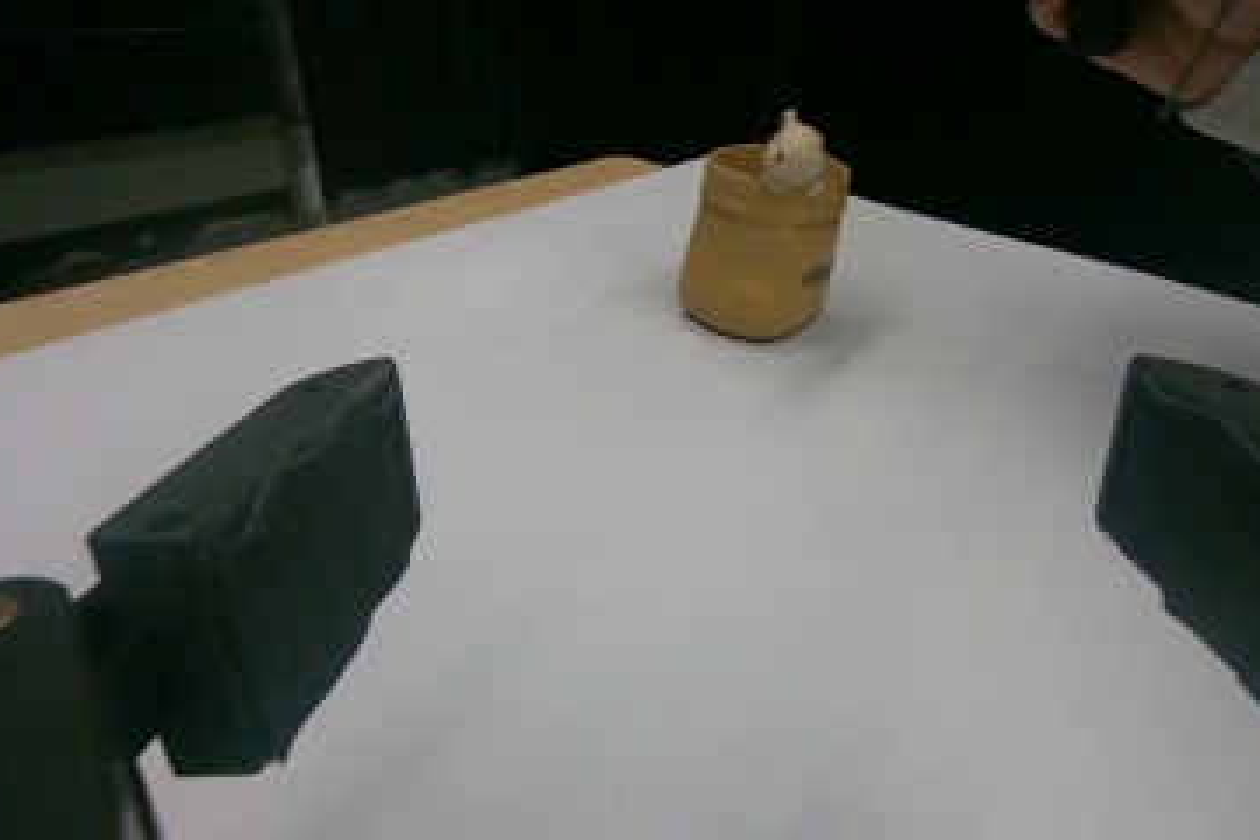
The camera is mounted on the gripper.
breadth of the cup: 7.0 centimeters
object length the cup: 10.4 centimeters
